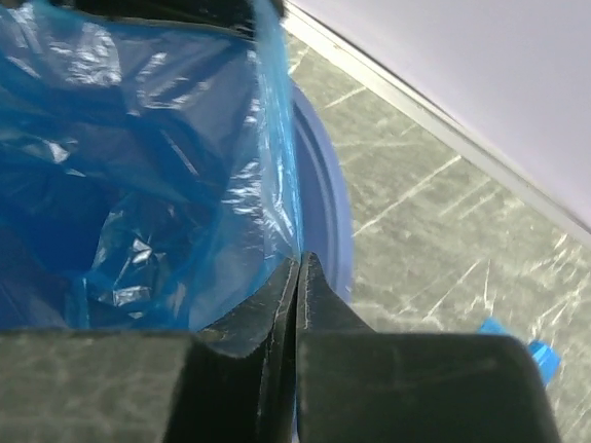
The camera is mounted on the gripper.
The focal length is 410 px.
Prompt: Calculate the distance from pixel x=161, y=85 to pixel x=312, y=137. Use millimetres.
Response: 71 millimetres

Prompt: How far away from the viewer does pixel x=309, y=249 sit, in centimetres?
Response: 16.0 centimetres

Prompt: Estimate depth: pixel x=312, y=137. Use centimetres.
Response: 17.6 centimetres

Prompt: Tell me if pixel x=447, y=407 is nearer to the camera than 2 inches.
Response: Yes

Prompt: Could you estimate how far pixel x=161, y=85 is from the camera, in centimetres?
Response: 18.0 centimetres

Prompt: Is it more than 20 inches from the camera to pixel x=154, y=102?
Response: No

